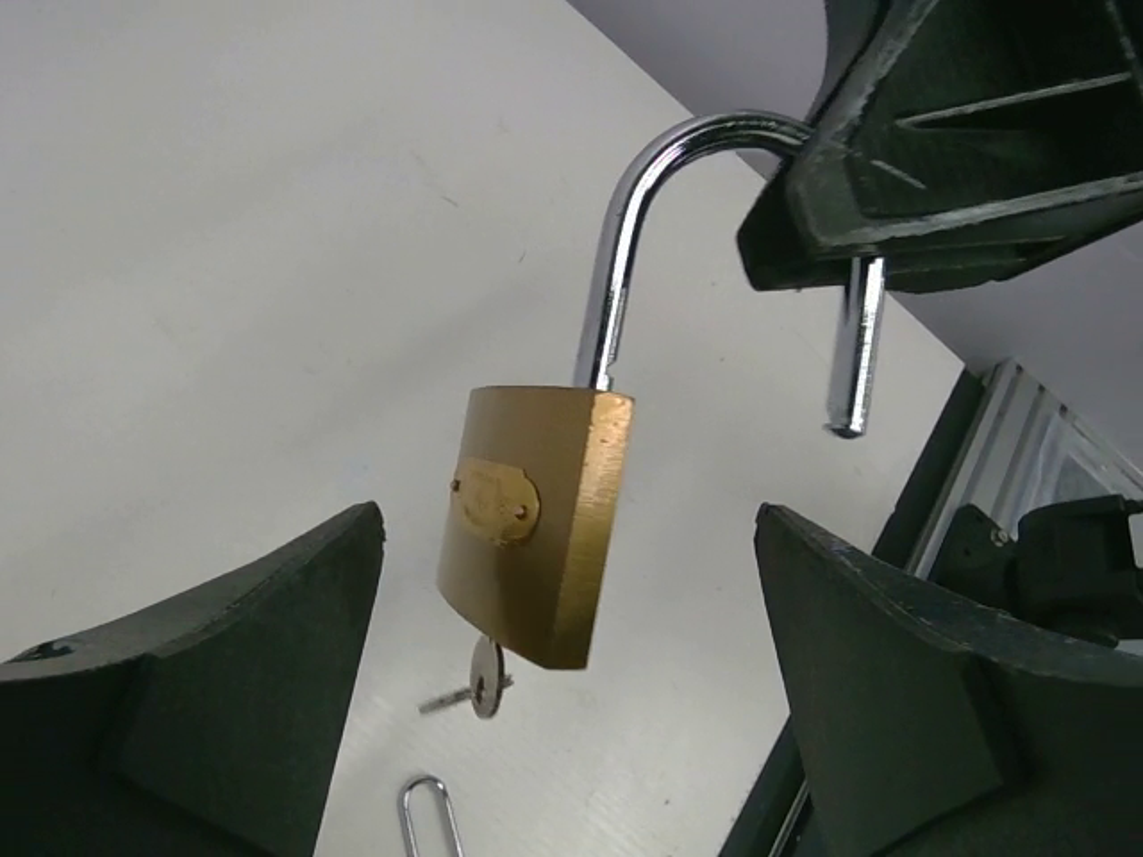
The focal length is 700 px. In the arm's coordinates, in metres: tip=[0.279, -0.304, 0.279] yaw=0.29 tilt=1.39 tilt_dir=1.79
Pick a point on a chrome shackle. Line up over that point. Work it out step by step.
Chrome shackle: pixel (613, 268)
Where the gripper would land: (567, 520)
Gap right in the image: about -0.005 m (measured in the arm's xy plane; from this camera angle, the point appears right of the landing spot)
Gap up in the image: about 0.036 m
Image right, in the arm's axes = (cos(yaw), sin(yaw)) = (cos(0.29), sin(0.29)) = (0.958, 0.286)
Image up, in the arm's axes = (-sin(yaw), cos(yaw)) = (-0.286, 0.958)
Move = gap right * image right + gap up * image up = -0.005 * (0.958, 0.286) + 0.036 * (-0.286, 0.958) = (-0.015, 0.033) m
Target = tip + move = (0.279, -0.304) + (-0.015, 0.033) = (0.264, -0.271) m
Distance to move = sqrt((-0.015)^2 + 0.033^2) = 0.036 m
Lined up to begin with (within 0.02 m)? 0.036 >= 0.02, so no
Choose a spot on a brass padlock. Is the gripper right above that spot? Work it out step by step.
Brass padlock: pixel (531, 536)
Where the gripper would land: (567, 520)
Gap right in the image: about -0.012 m
Gap up in the image: about -0.010 m
Image right, in the arm's axes = (cos(yaw), sin(yaw)) = (cos(0.29), sin(0.29)) = (0.958, 0.286)
Image up, in the arm's axes = (-sin(yaw), cos(yaw)) = (-0.286, 0.958)
Move = gap right * image right + gap up * image up = -0.012 * (0.958, 0.286) + (-0.010) * (-0.286, 0.958) = (-0.009, -0.013) m
Target = tip + move = (0.279, -0.304) + (-0.009, -0.013) = (0.270, -0.317) m
Distance to move = sqrt((-0.009)^2 + (-0.013)^2) = 0.016 m
Lined up (within 0.02 m)? 0.016 < 0.02, so yes
